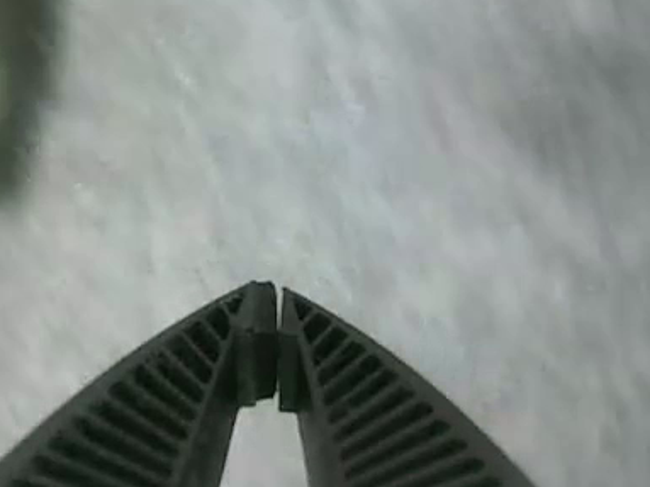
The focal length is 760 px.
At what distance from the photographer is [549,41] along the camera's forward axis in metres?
0.219

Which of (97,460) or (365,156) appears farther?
(365,156)

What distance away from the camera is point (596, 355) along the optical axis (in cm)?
24.2

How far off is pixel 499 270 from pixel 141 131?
115 millimetres

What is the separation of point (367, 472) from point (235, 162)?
0.143 metres

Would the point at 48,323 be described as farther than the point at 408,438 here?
Yes

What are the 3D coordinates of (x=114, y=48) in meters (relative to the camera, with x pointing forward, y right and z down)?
(0.215, -0.060, -0.056)

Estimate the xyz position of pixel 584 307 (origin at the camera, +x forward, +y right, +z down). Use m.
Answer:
(0.238, 0.080, 0.020)

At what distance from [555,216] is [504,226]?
1.6 centimetres

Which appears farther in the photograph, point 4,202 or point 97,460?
point 4,202

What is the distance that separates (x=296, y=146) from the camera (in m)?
0.224

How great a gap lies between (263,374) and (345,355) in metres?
0.017

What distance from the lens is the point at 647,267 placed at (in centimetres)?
23.6

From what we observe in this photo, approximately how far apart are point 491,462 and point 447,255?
14.4 centimetres

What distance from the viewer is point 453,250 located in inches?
9.16

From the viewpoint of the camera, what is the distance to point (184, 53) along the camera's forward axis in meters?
0.216

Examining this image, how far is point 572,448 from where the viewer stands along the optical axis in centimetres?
24.9

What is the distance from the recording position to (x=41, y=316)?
0.764 ft

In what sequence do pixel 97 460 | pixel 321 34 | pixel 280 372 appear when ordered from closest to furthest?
pixel 97 460 → pixel 280 372 → pixel 321 34

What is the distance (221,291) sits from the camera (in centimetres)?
23.3

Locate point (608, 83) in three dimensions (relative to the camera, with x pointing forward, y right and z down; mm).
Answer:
(222, 83, -47)

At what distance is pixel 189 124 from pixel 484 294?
0.103 metres

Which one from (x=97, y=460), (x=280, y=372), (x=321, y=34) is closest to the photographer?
(x=97, y=460)
